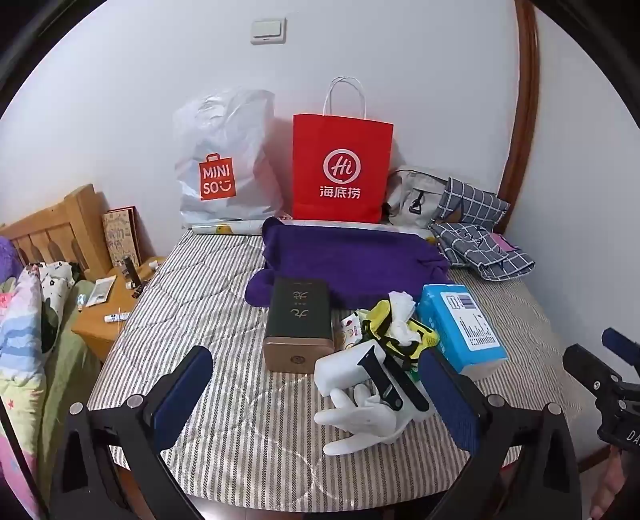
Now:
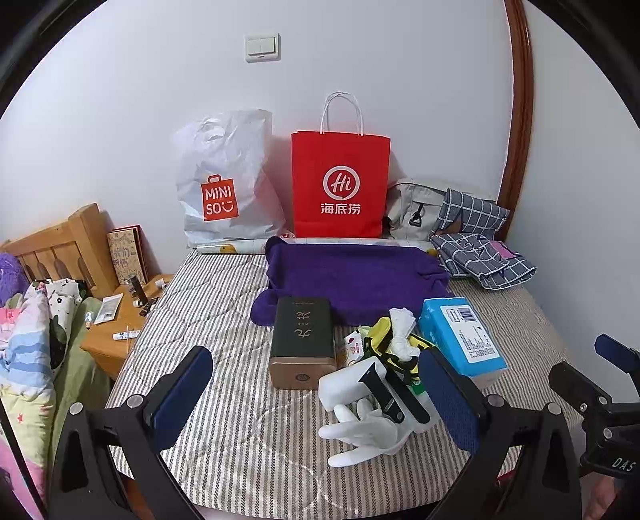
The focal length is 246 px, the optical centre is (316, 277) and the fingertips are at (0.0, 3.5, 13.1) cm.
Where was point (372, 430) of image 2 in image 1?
[369, 417]
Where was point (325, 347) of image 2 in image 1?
[322, 328]
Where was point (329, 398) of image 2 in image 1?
[326, 382]
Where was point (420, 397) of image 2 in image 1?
[419, 384]
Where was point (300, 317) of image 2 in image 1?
[297, 296]
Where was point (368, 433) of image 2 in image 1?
[366, 419]
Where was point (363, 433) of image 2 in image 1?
[360, 420]
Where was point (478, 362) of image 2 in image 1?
[479, 350]
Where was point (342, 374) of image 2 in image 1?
[339, 357]
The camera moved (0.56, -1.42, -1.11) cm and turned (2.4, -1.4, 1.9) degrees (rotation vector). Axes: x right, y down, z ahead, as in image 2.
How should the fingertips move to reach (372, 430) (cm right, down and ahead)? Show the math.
Same point in image 1: (369, 417)
Lens distortion: too large to triangulate
Estimated depth ≈ 22.8 cm
Right of the camera ≈ 6.2 cm
Down from the camera ≈ 16.8 cm
From the fingertips = (right, down, depth) - fingertips = (6.2, 16.8, 22.8) - (0.0, 3.5, 13.1) = (6.2, 13.3, 9.7) cm
Between the fingers? no
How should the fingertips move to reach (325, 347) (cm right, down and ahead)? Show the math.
Same point in image 1: (322, 328)
Lens distortion: small
With the camera's turn undone = (322, 328) rotated by (-2.4, 1.4, -1.9) degrees = (330, 339)
Disparity in y = 339 - 347 = -8 px, too small to triangulate
Estimated depth ≈ 29.1 cm
Right of the camera = (x - centre x) * depth / focal length = (325 - 316) * 29.1 / 246 = 1.1 cm
Down from the camera = (y - centre y) * depth / focal length = (347 - 277) * 29.1 / 246 = 8.3 cm
From the fingertips = (right, down, depth) - fingertips = (1.1, 8.3, 29.1) - (0.0, 3.5, 13.1) = (1.1, 4.8, 16.0) cm
Between the fingers? no
